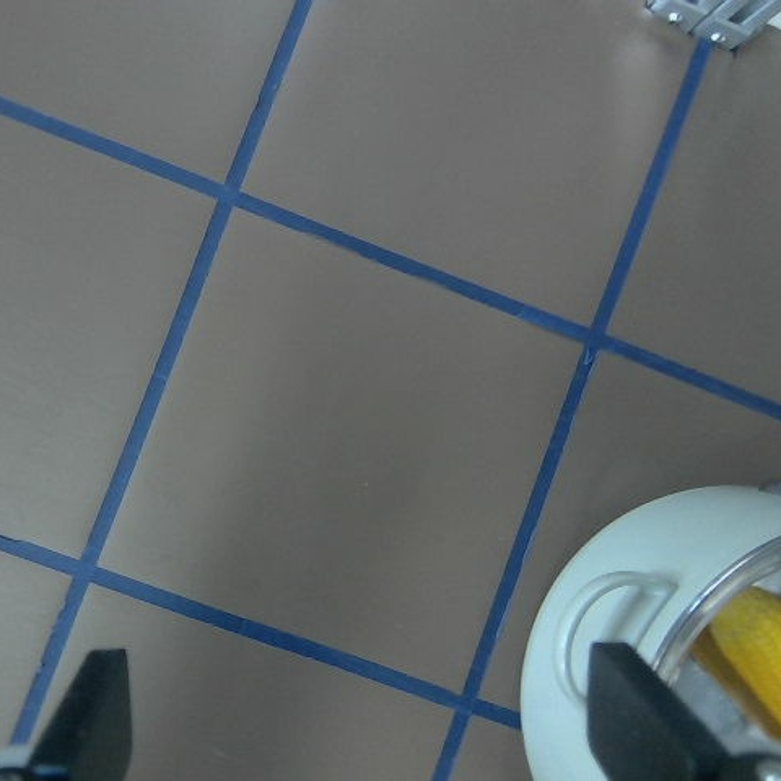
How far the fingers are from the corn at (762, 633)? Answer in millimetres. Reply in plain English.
The gap from the gripper tips to the corn at (762, 633) is around 323 mm.

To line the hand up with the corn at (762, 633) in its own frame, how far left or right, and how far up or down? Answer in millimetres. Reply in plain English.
The alignment correction needed for the corn at (762, 633) in gripper coordinates is 226 mm right and 88 mm down.

